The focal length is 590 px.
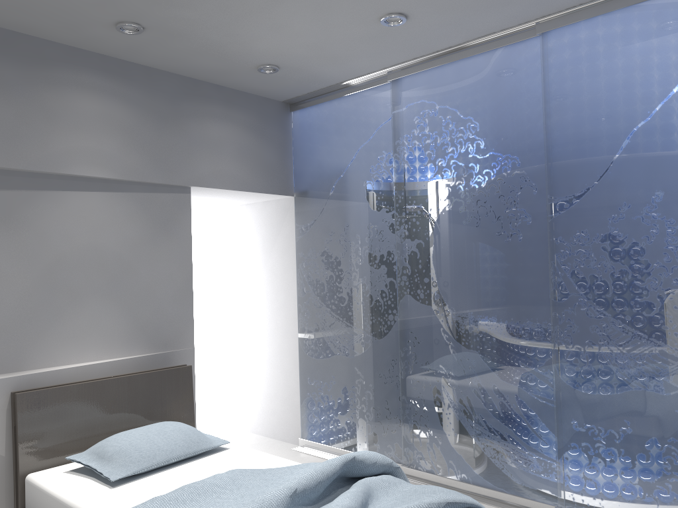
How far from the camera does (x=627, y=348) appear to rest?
116 inches

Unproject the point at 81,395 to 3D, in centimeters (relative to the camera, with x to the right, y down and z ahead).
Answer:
(-141, 78, 322)

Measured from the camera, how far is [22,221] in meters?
3.23

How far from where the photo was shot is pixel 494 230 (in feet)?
11.4

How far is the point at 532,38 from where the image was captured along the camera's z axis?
10.8 feet

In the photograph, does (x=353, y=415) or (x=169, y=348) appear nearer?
(x=169, y=348)

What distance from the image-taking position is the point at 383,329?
4076mm

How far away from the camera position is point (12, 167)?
10.3ft

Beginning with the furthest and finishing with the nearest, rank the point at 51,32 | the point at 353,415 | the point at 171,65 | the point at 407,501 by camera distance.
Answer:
the point at 353,415 → the point at 171,65 → the point at 51,32 → the point at 407,501

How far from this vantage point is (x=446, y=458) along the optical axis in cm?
370

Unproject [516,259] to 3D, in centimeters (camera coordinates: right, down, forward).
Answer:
(102, 3, 337)

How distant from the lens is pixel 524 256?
3337mm

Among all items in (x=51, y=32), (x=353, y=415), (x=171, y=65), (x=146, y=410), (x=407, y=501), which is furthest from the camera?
(x=353, y=415)

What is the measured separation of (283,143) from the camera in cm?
466

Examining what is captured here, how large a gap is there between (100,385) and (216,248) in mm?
2312

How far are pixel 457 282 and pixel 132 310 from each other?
2.04m

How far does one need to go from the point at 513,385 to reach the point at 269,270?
2306mm

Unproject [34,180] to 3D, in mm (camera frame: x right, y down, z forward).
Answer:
(-1708, -410, 3289)

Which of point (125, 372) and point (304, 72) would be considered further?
point (304, 72)

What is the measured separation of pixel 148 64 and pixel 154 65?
0.04 metres

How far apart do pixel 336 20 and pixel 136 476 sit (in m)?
2.56

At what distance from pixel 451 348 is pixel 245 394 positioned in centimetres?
223

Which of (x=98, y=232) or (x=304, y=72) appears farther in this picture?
(x=304, y=72)
